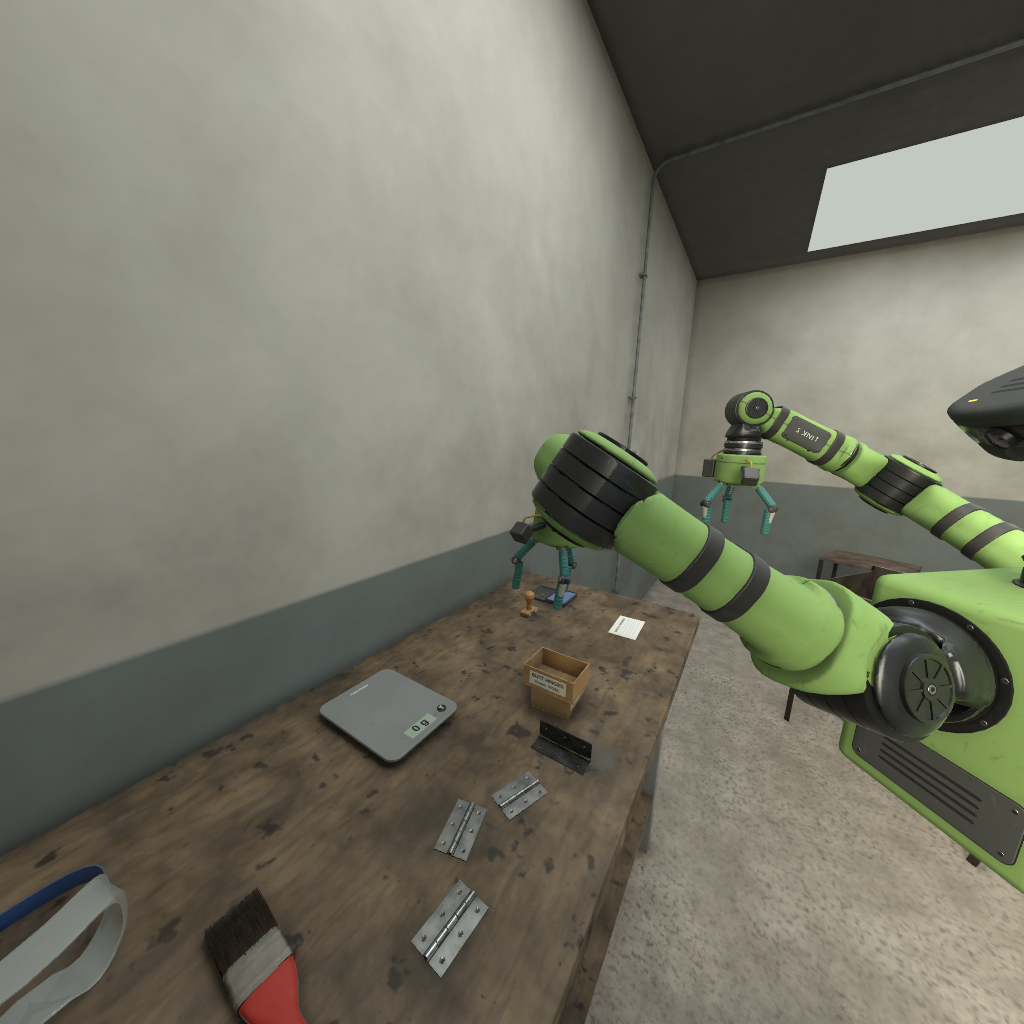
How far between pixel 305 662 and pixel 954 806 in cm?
95.5

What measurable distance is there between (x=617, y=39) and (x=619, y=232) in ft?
2.075

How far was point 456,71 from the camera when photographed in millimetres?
930

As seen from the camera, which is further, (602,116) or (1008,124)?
(1008,124)

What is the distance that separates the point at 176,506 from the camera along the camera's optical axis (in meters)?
0.588

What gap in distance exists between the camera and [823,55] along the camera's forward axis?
60.93 inches

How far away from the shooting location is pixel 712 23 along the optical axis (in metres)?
1.444

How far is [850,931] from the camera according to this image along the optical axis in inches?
45.82

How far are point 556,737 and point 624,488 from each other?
57.5 cm

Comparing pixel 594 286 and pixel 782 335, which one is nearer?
pixel 594 286

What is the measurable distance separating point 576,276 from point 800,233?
2.504 m

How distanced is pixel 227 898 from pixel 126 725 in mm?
305

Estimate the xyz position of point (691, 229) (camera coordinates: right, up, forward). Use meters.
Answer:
(1.336, 2.102, 2.843)

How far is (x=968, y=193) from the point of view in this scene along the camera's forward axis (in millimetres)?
2325

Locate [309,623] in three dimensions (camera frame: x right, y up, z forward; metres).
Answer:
(-0.423, -0.233, 0.799)

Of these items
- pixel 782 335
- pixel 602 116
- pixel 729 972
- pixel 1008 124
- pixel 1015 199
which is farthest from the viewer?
pixel 782 335

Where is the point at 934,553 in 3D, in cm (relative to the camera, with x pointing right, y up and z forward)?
(345.1, -33.9, 312.0)

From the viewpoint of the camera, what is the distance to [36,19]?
0.427 metres

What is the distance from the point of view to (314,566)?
2.596ft

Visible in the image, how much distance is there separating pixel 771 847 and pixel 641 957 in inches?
25.99

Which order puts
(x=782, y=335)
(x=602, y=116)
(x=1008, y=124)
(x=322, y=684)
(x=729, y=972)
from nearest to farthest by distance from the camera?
(x=322, y=684) < (x=729, y=972) < (x=602, y=116) < (x=1008, y=124) < (x=782, y=335)

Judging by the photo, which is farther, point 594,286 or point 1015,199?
point 1015,199

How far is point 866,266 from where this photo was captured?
3.093m
